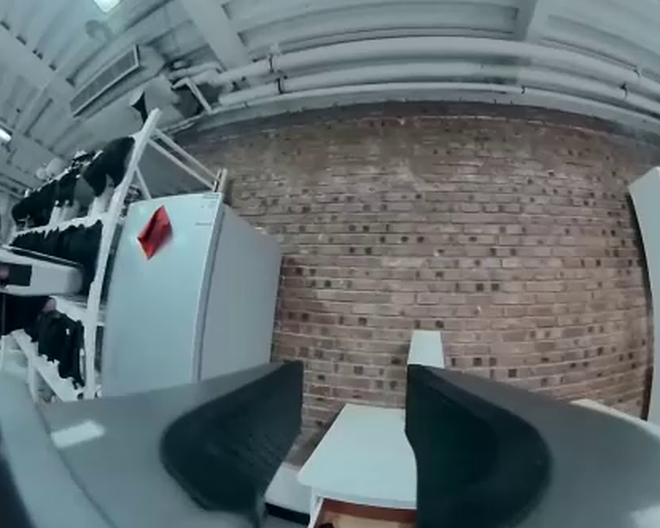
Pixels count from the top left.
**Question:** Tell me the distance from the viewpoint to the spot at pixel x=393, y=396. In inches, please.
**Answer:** 40 in

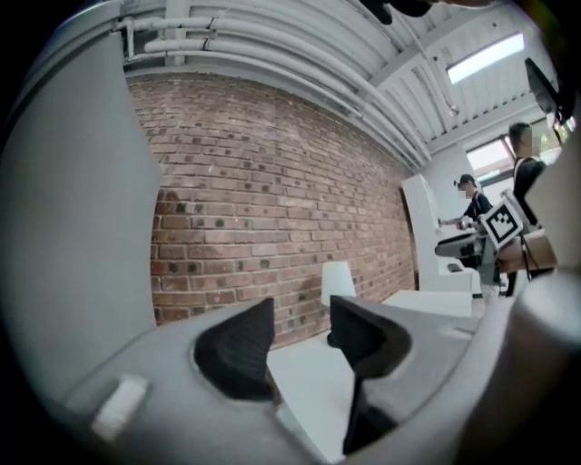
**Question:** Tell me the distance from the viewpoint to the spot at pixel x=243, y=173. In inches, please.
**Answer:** 23 in

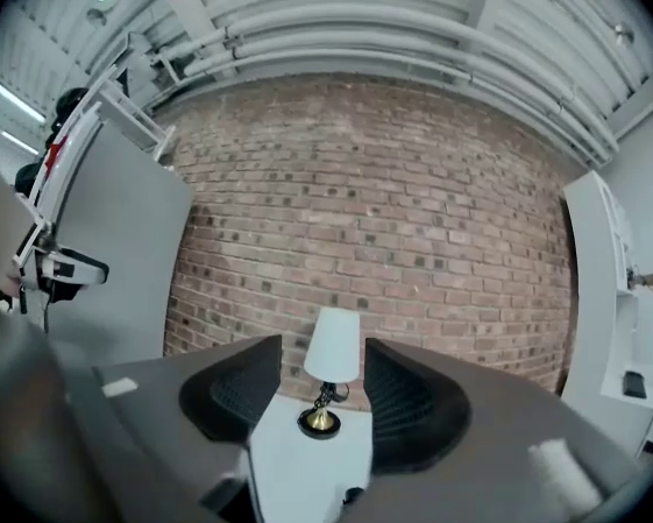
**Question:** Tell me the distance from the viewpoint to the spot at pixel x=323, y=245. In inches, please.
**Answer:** 26 in

